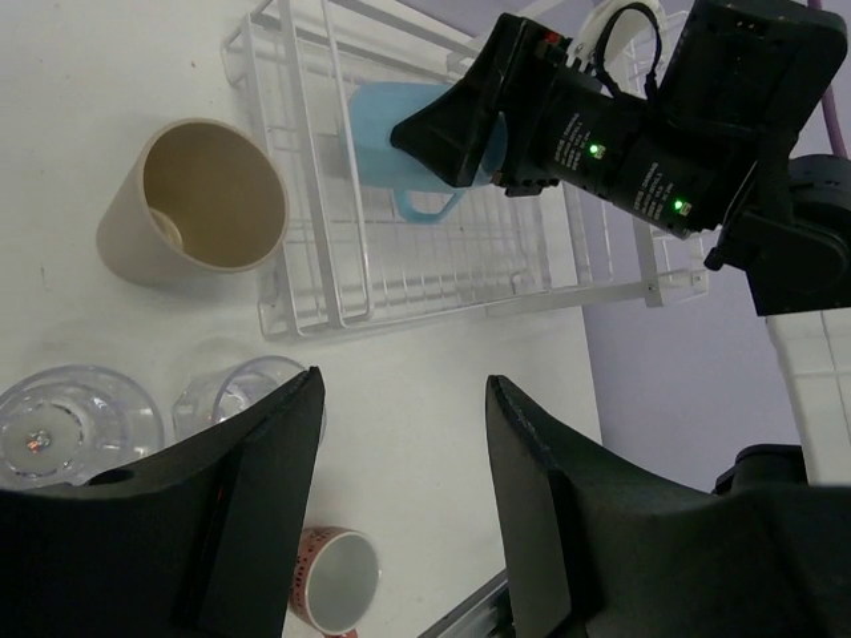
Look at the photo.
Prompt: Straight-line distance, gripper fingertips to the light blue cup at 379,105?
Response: 11.6 in.

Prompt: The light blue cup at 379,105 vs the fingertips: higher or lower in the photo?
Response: Higher.

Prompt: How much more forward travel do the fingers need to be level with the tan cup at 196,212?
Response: Approximately 8.4 in.

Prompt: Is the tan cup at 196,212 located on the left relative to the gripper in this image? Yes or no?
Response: Yes.

